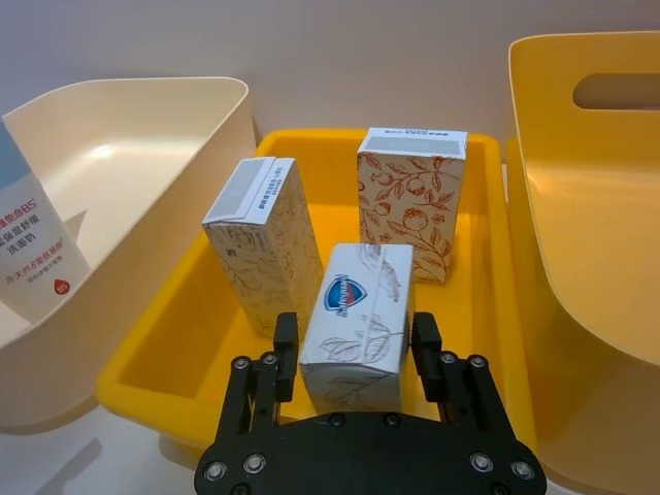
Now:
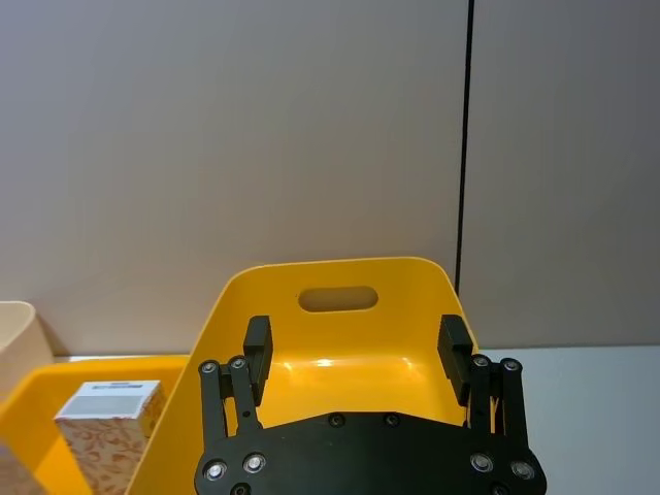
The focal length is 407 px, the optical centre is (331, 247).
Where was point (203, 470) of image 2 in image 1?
on the gripper
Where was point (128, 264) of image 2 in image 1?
[365, 29]
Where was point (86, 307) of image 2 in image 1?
[298, 89]
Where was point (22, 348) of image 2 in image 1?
[242, 119]
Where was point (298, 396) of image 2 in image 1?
[553, 206]
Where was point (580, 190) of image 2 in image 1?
out of view
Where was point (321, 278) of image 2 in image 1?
[622, 58]
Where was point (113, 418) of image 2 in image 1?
[433, 156]
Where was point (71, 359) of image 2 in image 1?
hidden
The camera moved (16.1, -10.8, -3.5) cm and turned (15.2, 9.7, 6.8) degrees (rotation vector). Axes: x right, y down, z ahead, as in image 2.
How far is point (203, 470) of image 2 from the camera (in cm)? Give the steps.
In image 1: it moves with the camera, so can't triangulate
Depth by eye: about 10.8 cm
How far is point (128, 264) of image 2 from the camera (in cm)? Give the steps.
In image 1: (365, 29)
Lens distortion: small
With the camera's turn undone = (365, 29) rotated by (-15.2, -9.7, -6.8) degrees = (278, 154)
Parallax in x = 278 - 128 = 150 px
Pixels from centre = 278 - 331 = -53 px
Depth = (focal length * move right - pixels from centre * move ahead) / parallax = (407 * 16.1 - (-53) * (-3.5)) / 150 = (6552.7 - 185.5) / 150 = 6367.2 / 150 = 42.4 cm
